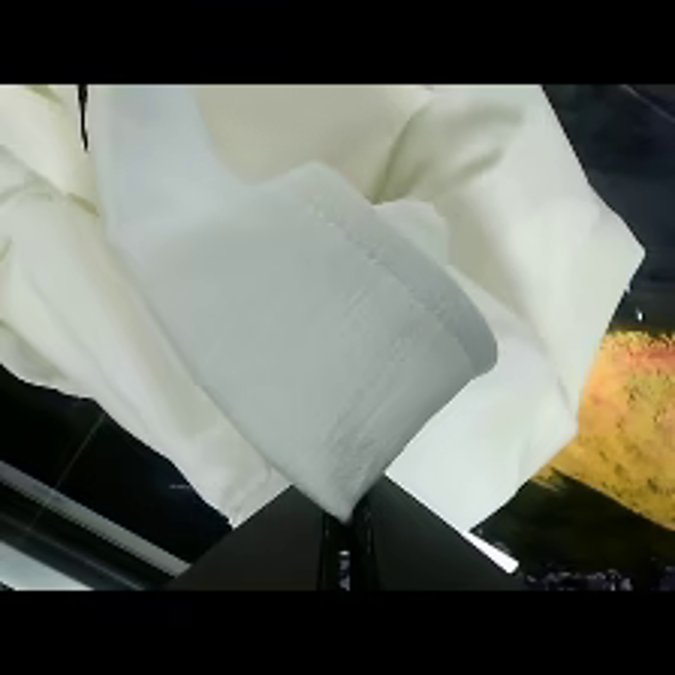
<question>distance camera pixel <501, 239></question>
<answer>Somewhere near 333 millimetres.</answer>
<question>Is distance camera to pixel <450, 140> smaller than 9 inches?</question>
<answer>No</answer>
